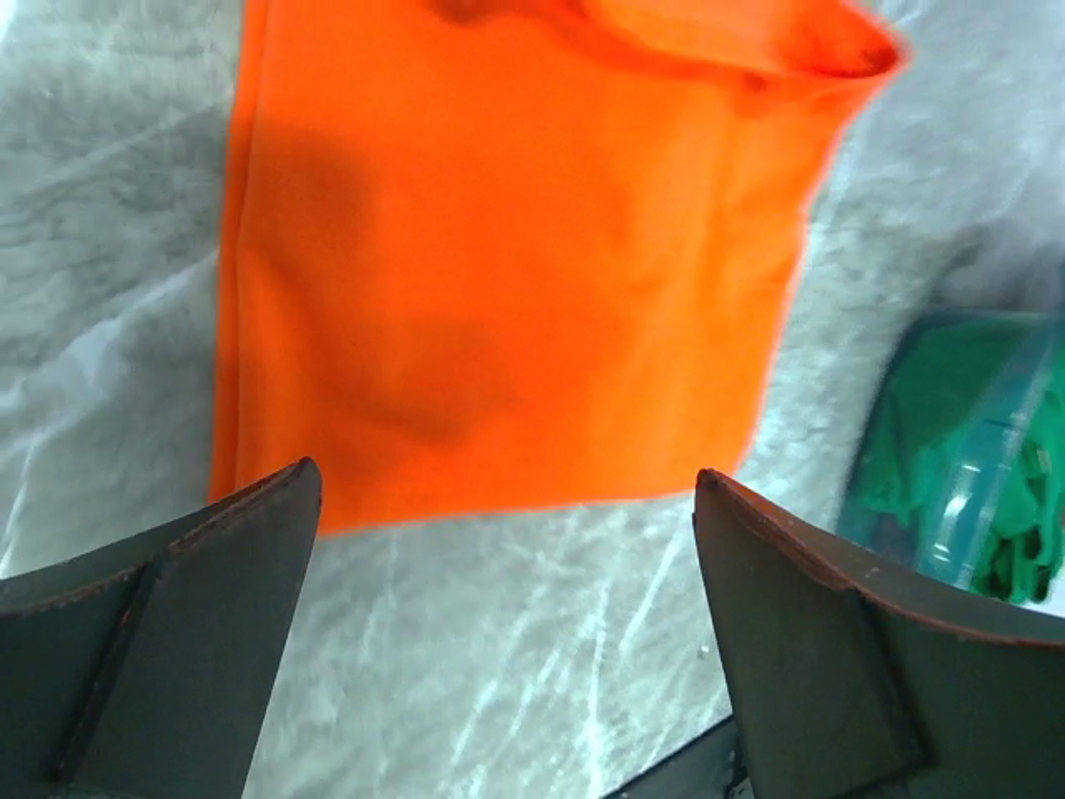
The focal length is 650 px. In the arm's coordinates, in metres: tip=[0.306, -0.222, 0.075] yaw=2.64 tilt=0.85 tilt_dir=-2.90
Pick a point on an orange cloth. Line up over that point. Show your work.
Orange cloth: pixel (511, 225)
Where the gripper would land: (397, 419)
Error right in the picture ≈ 0.038 m
Error up in the picture ≈ 0.053 m
Picture right, in the arm's axes = (cos(yaw), sin(yaw)) = (cos(2.64), sin(2.64)) = (-0.877, 0.481)
Picture up, in the arm's axes = (-sin(yaw), cos(yaw)) = (-0.481, -0.877)
Move = error right × picture right + error up × picture up = 0.038 × (-0.877, 0.481) + 0.053 × (-0.481, -0.877) = (-0.059, -0.028) m
Target = tip + move = (0.306, -0.222) + (-0.059, -0.028) = (0.247, -0.250) m
Distance to move = √((-0.059)² + (-0.028)²) = 0.065 m
Already lined up (within 0.02 m)? 0.065 ≥ 0.02, so no
